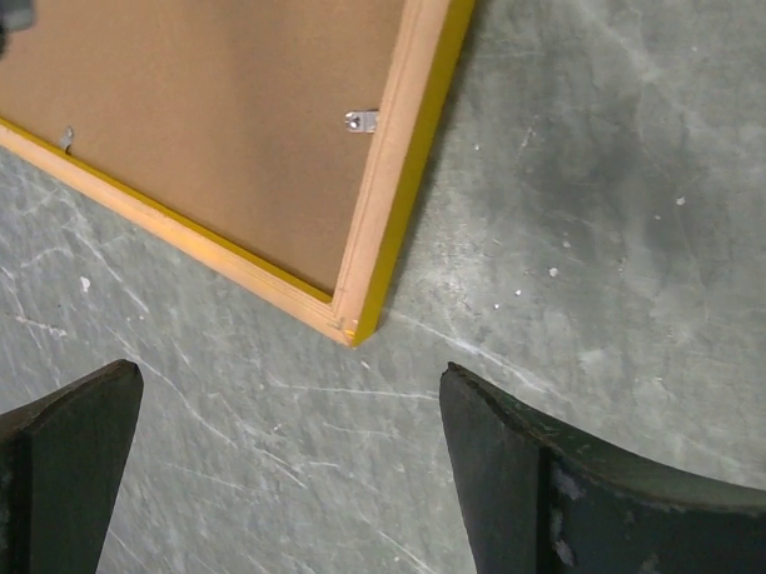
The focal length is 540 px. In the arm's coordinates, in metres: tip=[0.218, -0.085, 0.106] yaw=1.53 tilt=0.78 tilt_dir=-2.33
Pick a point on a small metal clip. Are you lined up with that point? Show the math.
Small metal clip: at (361, 119)
Spot straight below the gripper: (439, 271)
Error right in the picture ≈ -0.032 m
Error up in the picture ≈ 0.059 m
Picture right, in the arm's axes = (cos(yaw), sin(yaw)) = (cos(1.53), sin(1.53)) = (0.041, 0.999)
Picture up, in the arm's axes = (-sin(yaw), cos(yaw)) = (-0.999, 0.041)
Move = error right × picture right + error up × picture up = -0.032 × (0.041, 0.999) + 0.059 × (-0.999, 0.041) = (-0.060, -0.030) m
Target = tip + move = (0.218, -0.085) + (-0.060, -0.030) = (0.158, -0.115) m
Distance to move = √((-0.060)² + (-0.030)²) = 0.067 m
Lined up (within 0.02 m)? 0.067 ≥ 0.02, so no
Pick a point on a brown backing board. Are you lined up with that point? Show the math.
Brown backing board: at (203, 90)
Spot straight below the gripper: (439, 271)
Error right in the picture ≈ -0.119 m
Error up in the picture ≈ 0.067 m
Picture right, in the arm's axes = (cos(yaw), sin(yaw)) = (cos(1.53), sin(1.53)) = (0.041, 0.999)
Picture up, in the arm's axes = (-sin(yaw), cos(yaw)) = (-0.999, 0.041)
Move = error right × picture right + error up × picture up = -0.119 × (0.041, 0.999) + 0.067 × (-0.999, 0.041) = (-0.072, -0.116) m
Target = tip + move = (0.218, -0.085) + (-0.072, -0.116) = (0.146, -0.201) m
Distance to move = √((-0.072)² + (-0.116)²) = 0.137 m
Lined up (within 0.02 m)? 0.137 ≥ 0.02, so no
